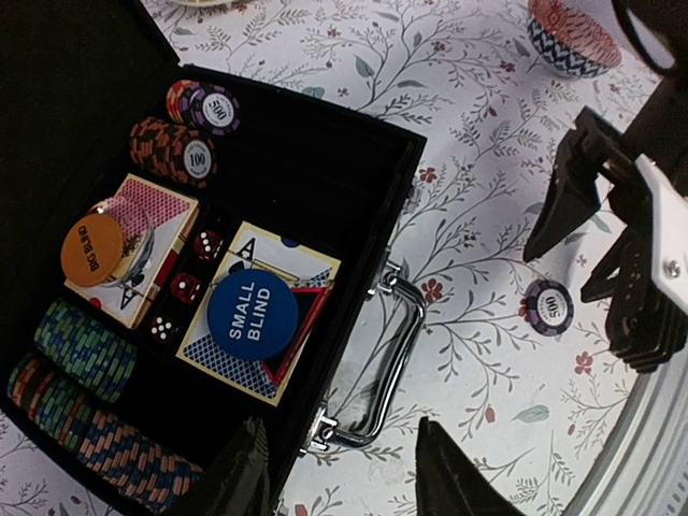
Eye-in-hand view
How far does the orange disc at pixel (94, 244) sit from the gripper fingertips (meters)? The orange disc at pixel (94, 244) is 0.191 m away.
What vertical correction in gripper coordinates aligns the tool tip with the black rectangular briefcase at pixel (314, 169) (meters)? The up/down move of the end effector in its own frame that lines it up with the black rectangular briefcase at pixel (314, 169) is 0.032 m up.
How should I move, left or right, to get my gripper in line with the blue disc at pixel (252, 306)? For the blue disc at pixel (252, 306), it's left.
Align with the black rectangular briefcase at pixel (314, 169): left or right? Easy: left.
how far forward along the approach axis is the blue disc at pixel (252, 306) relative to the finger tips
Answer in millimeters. The blue disc at pixel (252, 306) is 93 mm ahead.
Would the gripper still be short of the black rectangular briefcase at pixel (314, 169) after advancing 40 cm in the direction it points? nope
